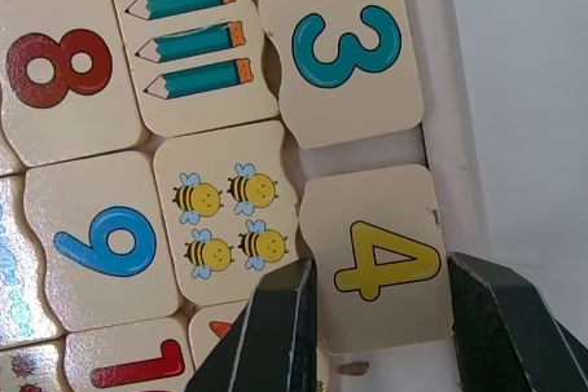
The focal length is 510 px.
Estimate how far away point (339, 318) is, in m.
0.10
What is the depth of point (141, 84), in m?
0.10
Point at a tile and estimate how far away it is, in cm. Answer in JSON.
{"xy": [48, 30], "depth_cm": 9.9}
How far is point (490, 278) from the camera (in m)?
0.09
